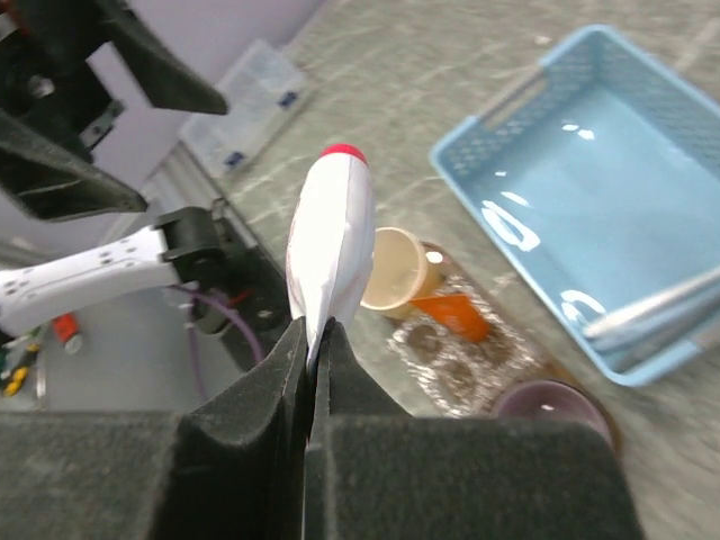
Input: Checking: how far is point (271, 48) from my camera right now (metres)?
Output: approx. 0.739 m
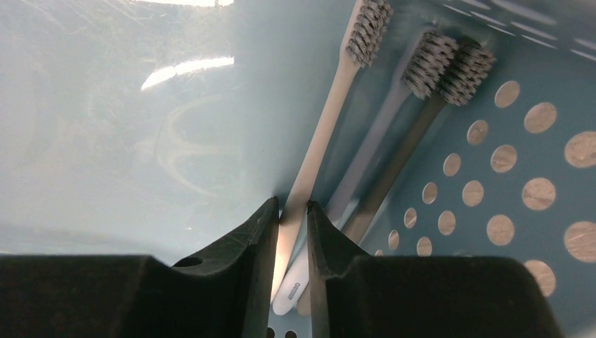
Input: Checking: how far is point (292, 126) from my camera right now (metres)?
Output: approx. 0.125 m
